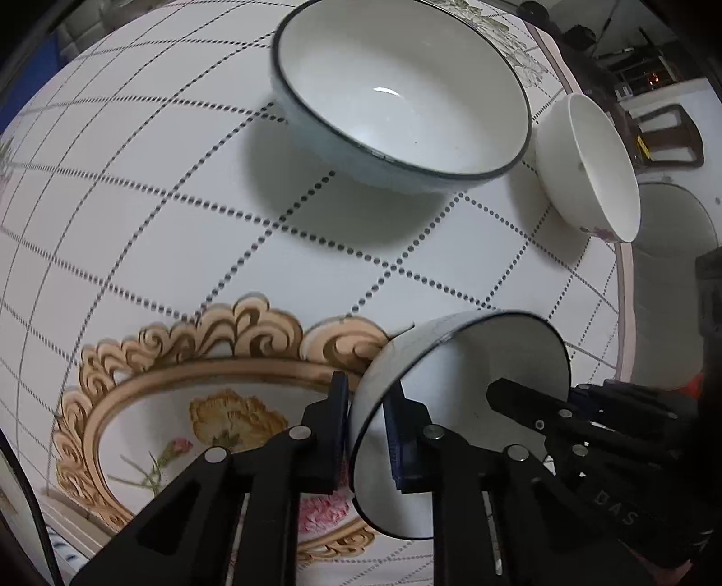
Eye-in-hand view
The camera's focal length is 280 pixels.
Q: How far back from the lens is point x=480, y=246 (meters)?
A: 0.137 meters
Q: How far back from the lens is point x=548, y=160 (meters)?
A: 0.128 meters
Q: How far back from the lens is point x=576, y=221 (meters)?
A: 0.134 meters
